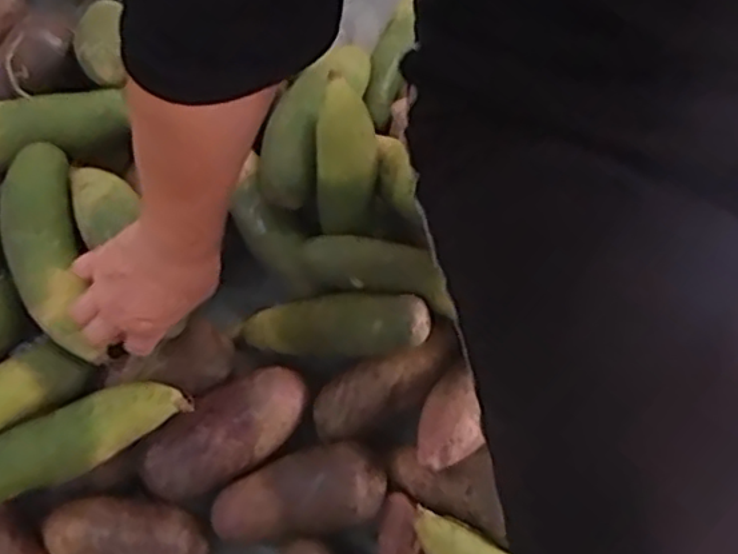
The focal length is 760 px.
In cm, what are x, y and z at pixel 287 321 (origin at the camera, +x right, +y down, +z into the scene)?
(-6.8, 3.8, 65.7)

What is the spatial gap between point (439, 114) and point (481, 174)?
55mm

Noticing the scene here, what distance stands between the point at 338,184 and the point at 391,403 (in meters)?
0.195

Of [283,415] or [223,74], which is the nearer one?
[223,74]

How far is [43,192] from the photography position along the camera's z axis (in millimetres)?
676

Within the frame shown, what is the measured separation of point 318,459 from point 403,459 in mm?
72

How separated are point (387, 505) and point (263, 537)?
0.102 m

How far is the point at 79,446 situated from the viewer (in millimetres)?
611

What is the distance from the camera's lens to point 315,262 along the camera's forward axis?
25.40 inches

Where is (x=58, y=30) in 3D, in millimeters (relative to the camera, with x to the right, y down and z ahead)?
(-299, -239, 773)

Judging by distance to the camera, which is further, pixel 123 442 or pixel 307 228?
pixel 307 228

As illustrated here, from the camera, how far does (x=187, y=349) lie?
662mm

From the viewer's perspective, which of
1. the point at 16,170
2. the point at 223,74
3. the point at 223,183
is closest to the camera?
the point at 223,74

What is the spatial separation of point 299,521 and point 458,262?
307 mm

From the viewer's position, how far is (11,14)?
838 millimetres

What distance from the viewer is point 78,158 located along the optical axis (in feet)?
2.414

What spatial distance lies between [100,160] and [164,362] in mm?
234

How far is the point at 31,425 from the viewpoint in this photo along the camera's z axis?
62.7 cm

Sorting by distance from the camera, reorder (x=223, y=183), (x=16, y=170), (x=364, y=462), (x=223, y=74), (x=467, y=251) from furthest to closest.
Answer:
1. (x=16, y=170)
2. (x=364, y=462)
3. (x=223, y=183)
4. (x=467, y=251)
5. (x=223, y=74)

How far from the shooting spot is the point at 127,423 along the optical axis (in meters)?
0.614

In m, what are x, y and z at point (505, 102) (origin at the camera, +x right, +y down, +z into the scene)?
(0.070, -0.089, 0.386)

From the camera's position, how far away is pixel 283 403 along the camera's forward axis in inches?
25.10
